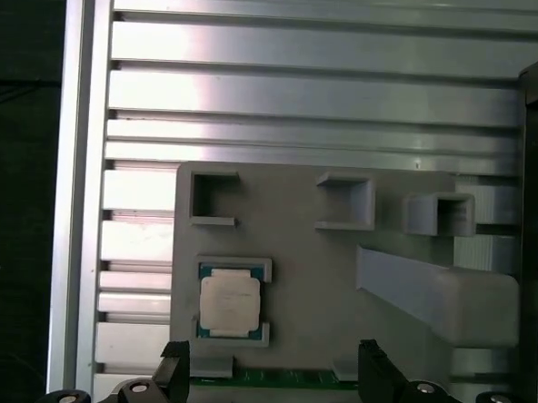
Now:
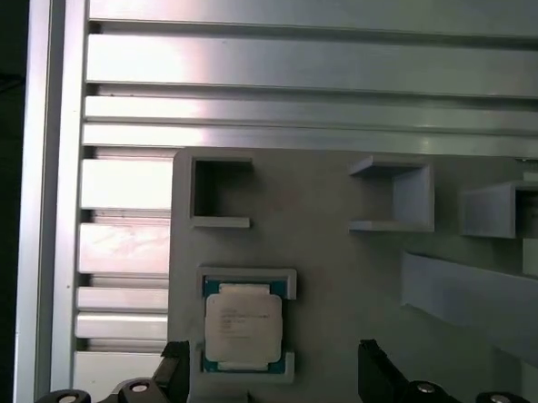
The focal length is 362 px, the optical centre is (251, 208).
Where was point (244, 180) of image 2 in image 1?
[233, 187]
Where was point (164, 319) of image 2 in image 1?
[168, 297]
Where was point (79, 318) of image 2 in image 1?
[101, 296]
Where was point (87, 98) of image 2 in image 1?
[109, 121]
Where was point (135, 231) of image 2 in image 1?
[146, 227]
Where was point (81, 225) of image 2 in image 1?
[103, 222]
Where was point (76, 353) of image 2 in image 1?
[98, 324]
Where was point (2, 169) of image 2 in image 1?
[13, 169]
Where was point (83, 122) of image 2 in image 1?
[105, 140]
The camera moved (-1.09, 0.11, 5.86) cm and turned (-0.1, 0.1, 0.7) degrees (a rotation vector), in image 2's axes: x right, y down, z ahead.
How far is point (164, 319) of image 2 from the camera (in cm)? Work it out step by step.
Same point in image 1: (168, 297)
Lens distortion: small
Corrected for the turn = (168, 297) rotated by (0.1, -0.1, -0.7) degrees = (168, 297)
Parallax in y = 297 − 319 = -22 px
Pixels from centre = 297 − 208 = 89 px
Depth = (focal length × move down − pixels from centre × move ahead) ÷ parallax = (362 × 0.11 − 89 × 5.86) ÷ (-22) = (39.82 − 521.54) ÷ (-22) = -481.72 ÷ (-22) = 21.9 cm
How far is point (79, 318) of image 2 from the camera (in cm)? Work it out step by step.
Same point in image 1: (101, 296)
Lens distortion: small
Corrected for the turn = (101, 296) rotated by (0.1, -0.1, -0.7) degrees = (101, 297)
Parallax in x = 101 − 79 = 22 px
Pixels from centre = 101 − 251 = -150 px
Depth = (focal length × move right − pixels from centre × move ahead) ÷ parallax = (362 × (-1.09) − (-150) × 5.86) ÷ 22 = (-394.58 − (-879)) ÷ 22 = 484.42 ÷ 22 = 22.0 cm
